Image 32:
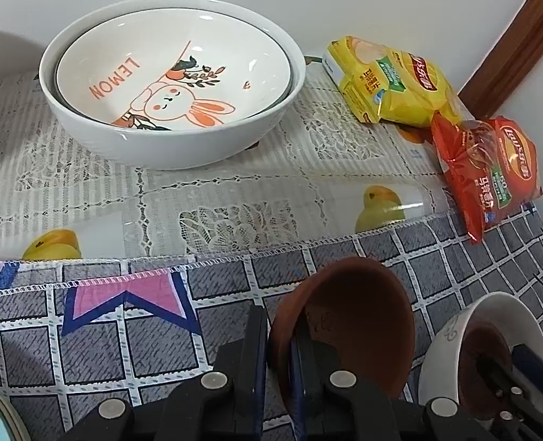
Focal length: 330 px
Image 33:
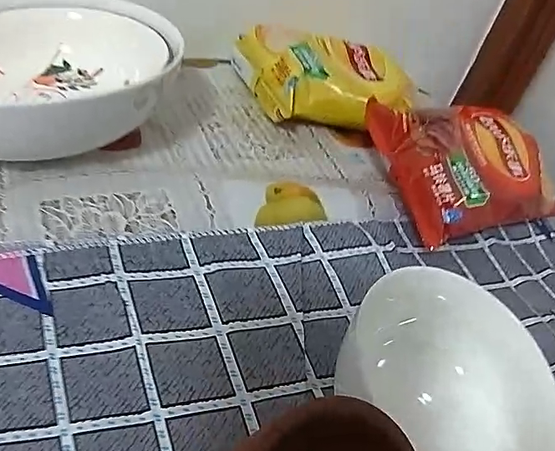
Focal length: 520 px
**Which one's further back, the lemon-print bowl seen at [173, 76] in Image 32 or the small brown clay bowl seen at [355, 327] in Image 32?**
the lemon-print bowl

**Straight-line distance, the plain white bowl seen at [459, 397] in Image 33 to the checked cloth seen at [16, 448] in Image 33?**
about 8.7 inches

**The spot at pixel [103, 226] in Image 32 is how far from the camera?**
about 7.5 inches

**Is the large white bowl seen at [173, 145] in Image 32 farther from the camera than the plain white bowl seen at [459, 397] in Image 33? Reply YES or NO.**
NO

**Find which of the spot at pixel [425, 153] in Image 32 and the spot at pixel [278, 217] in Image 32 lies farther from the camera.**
the spot at pixel [425, 153] in Image 32

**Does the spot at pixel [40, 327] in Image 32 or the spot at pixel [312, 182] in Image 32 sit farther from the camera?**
the spot at pixel [312, 182] in Image 32

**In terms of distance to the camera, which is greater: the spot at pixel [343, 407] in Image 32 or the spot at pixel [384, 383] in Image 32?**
the spot at pixel [384, 383] in Image 32

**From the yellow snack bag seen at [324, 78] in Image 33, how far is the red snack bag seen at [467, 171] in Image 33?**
about 5.3 inches

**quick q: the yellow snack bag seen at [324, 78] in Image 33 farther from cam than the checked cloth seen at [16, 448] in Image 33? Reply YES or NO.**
YES

